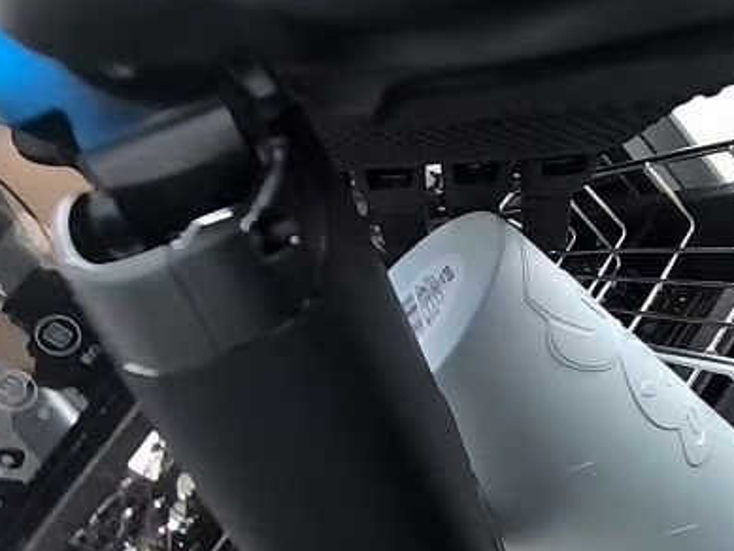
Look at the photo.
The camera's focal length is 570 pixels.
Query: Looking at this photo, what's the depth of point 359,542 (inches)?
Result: 2.7
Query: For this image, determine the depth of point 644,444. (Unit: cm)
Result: 10.3
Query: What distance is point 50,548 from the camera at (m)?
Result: 0.212
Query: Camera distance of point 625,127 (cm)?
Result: 7.3
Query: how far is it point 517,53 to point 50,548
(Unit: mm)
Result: 239
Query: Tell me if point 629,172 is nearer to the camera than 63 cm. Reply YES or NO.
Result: YES
